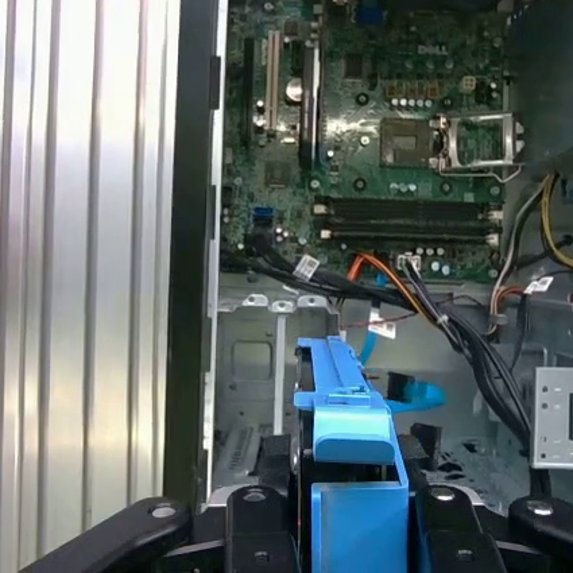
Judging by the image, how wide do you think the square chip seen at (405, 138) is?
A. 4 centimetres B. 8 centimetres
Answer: A
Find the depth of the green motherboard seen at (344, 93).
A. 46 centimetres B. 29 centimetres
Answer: A
